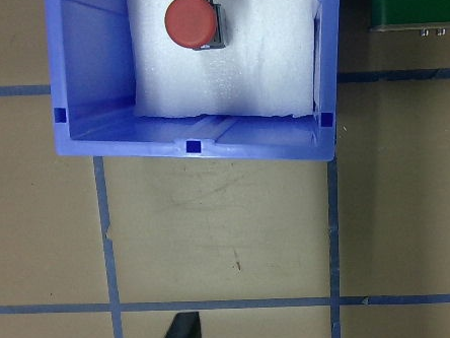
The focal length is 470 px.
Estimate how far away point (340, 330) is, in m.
0.518
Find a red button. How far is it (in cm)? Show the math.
Position in the image: (191, 22)
Opposite edges: (164, 22), (217, 22)
Size in pixels = 217 − 164 = 53 px
True size ≈ 3.9 cm
Depth = focal length × true size ÷ size in pixels = 470 × 3.9 ÷ 53 = 34.6 cm
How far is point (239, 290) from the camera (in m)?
0.511
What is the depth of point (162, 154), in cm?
33.8
